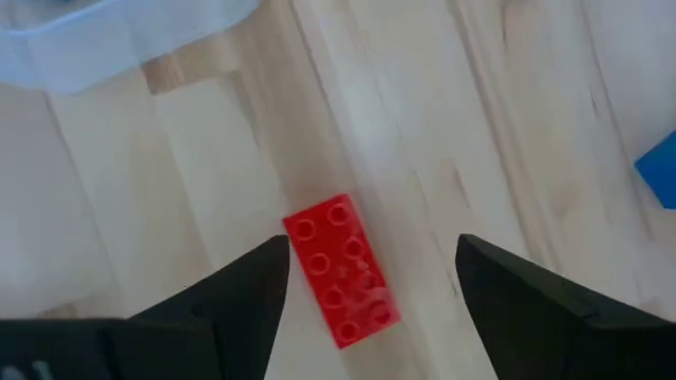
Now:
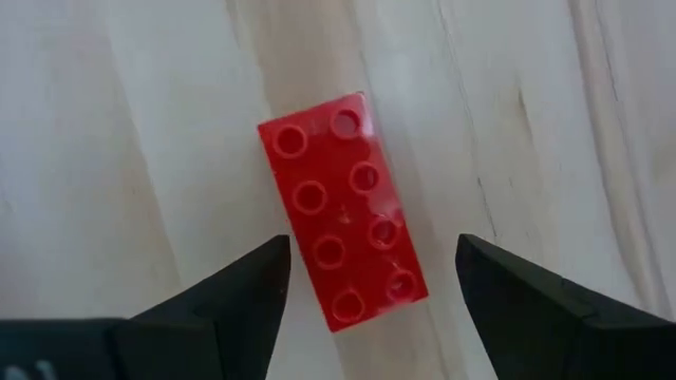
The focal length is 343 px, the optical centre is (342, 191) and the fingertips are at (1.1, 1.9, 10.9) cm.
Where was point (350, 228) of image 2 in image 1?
[345, 280]
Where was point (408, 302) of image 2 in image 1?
[388, 325]
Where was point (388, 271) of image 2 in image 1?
[372, 306]
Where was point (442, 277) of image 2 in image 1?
[410, 305]
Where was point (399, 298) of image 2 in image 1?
[381, 322]
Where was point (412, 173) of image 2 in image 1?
[386, 234]
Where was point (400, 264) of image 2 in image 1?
[380, 301]
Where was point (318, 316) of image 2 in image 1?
[328, 339]
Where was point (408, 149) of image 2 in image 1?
[382, 217]
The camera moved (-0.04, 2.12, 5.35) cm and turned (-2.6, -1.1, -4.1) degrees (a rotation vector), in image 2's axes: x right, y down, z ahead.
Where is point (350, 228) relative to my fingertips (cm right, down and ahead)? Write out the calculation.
Same point in image 1: (345, 280)
Lens distortion: small
Without the rotation = (345, 280) rotated by (2.6, 1.1, 4.1) degrees = (346, 264)
Disparity in y = 264 - 228 = 36 px
Pixels from centre = 264 - 191 = 73 px
Depth = (focal length * move down - pixels from centre * move ahead) / disparity = (343 * 2.12 - 73 * 5.35) / 36 = (727.16 - 390.55) / 36 = 336.61 / 36 = 9.4 cm
Right of the camera = (x - centre x) * depth / focal length = (350 - 342) * 9.4 / 343 = 0.2 cm
Down from the camera = (y - centre y) * depth / focal length = (228 - 191) * 9.4 / 343 = 1.0 cm
Offset = (right, down, depth) - fingertips = (0.2, 1.0, 9.4) - (1.1, 1.9, 10.9) = (-0.9, -0.9, -1.5) cm
If I closed now, would that point be between the fingertips? maybe
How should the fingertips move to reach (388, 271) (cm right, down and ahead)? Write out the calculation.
Same point in image 1: (372, 306)
Lens distortion: small
Without the rotation = (372, 306) rotated by (2.6, 1.1, 4.1) degrees = (371, 291)
Disparity in y = 291 - 271 = 20 px
Pixels from centre = 291 - 191 = 100 px
Depth = (focal length * move down - pixels from centre * move ahead) / disparity = (343 * 2.12 - 100 * 5.35) / 20 = (727.16 - 535) / 20 = 192.16 / 20 = 9.6 cm
Right of the camera = (x - centre x) * depth / focal length = (388 - 342) * 9.6 / 343 = 1.3 cm
Down from the camera = (y - centre y) * depth / focal length = (271 - 191) * 9.6 / 343 = 2.2 cm
Offset = (right, down, depth) - fingertips = (1.3, 2.2, 9.6) - (1.1, 1.9, 10.9) = (0.2, 0.3, -1.3) cm
If I closed now, would that point be between the fingertips? yes
